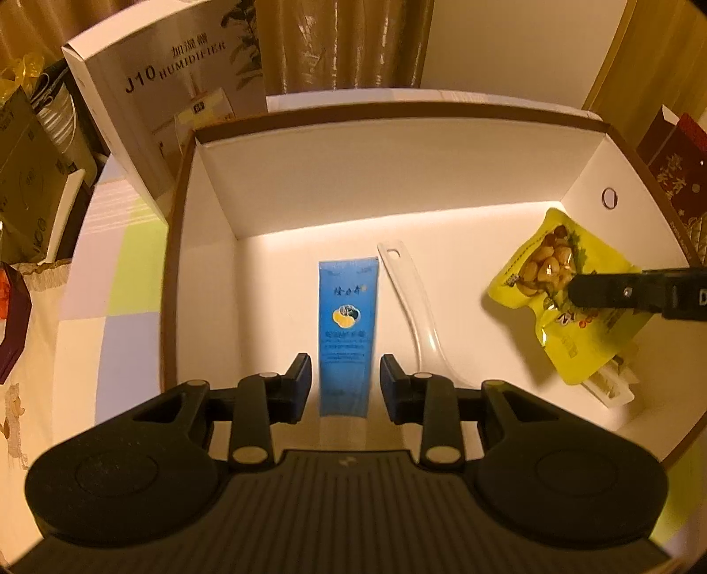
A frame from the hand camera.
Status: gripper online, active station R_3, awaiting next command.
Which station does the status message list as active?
The active station is R_3.
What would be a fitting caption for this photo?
A robot gripper hovers above a few small items in an open white box.
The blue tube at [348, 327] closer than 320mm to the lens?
Yep.
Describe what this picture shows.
A black gripper reaches over a white open box holding a blue tube, a white plastic spoon and a yellow-green packet, with a humidifier box standing behind it.
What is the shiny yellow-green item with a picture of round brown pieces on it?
It is a snack-style packet.
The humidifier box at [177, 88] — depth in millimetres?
183
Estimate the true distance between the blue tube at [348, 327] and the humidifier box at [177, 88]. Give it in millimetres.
211
